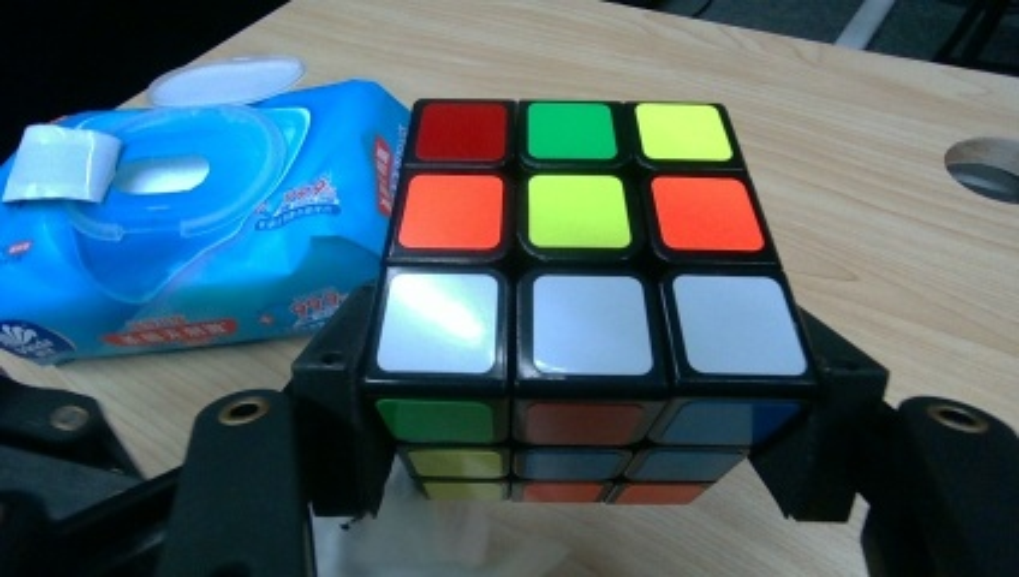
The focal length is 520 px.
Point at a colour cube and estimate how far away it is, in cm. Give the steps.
Pixel: (590, 364)
Opposite edges: (379, 299), (795, 304)
Apparent size = √((795 − 379)² + (304 − 299)²) = 416 px
True size ≈ 6.0 cm
Depth = focal length × true size ÷ apparent size = 520 × 6.0 ÷ 416 = 7.5 cm
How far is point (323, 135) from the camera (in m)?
0.24
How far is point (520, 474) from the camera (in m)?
0.09
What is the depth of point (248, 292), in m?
0.21
